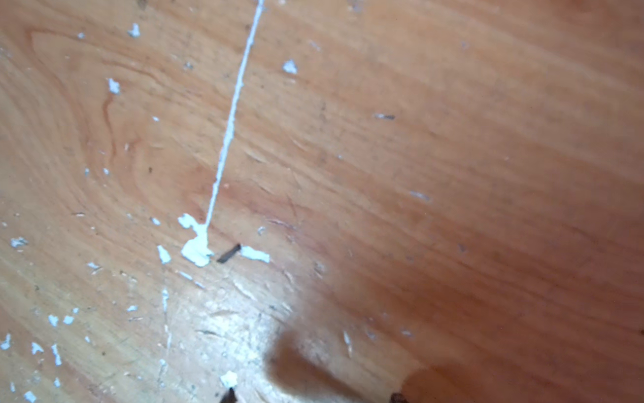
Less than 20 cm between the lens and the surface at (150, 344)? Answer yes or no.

Yes.

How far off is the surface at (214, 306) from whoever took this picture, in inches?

It's about 4.3 in away.

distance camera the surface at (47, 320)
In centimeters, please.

Looks like 12.9 cm.

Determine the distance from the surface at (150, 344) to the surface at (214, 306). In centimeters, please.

Best guess: 3.2 cm.

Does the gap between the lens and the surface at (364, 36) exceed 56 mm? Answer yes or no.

Yes.

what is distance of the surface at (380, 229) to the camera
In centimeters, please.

It's about 9.3 cm away.

